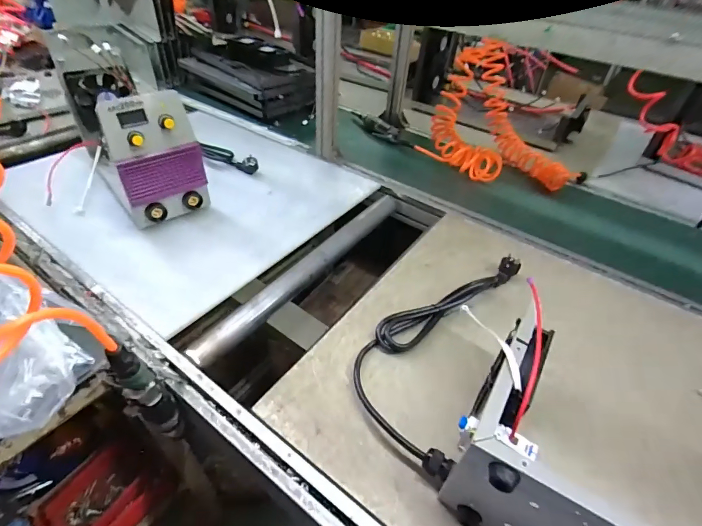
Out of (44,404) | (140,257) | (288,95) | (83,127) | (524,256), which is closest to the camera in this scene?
(44,404)

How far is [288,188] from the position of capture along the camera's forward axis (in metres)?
0.918

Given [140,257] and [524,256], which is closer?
[140,257]

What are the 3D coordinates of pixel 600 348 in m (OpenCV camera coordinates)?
(0.429, 0.147, 0.661)

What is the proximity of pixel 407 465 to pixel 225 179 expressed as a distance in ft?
2.460

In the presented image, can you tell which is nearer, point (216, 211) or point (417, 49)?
point (216, 211)

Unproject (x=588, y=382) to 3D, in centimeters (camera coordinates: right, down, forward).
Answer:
(34.8, 17.6, 56.3)

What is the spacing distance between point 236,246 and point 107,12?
4.357ft

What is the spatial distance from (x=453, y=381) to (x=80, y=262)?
675 mm

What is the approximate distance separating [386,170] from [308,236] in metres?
0.527

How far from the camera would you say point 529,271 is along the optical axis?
2.508 ft

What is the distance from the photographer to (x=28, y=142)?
1.065 metres

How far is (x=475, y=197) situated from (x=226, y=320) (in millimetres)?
734

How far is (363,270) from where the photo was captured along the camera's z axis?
1.379 meters

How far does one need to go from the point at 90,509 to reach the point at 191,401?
43.6cm

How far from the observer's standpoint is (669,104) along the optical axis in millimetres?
1010

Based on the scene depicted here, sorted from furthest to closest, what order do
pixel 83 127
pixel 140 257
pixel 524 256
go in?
1. pixel 83 127
2. pixel 524 256
3. pixel 140 257

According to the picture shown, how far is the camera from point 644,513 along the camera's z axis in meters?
0.449

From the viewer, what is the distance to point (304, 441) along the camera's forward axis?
0.481m

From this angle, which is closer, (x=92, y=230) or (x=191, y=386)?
(x=191, y=386)

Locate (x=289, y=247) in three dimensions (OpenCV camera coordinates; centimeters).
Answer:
(-11.8, -2.9, 74.1)

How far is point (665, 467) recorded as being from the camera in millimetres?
500

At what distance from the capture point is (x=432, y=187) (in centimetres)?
110.5
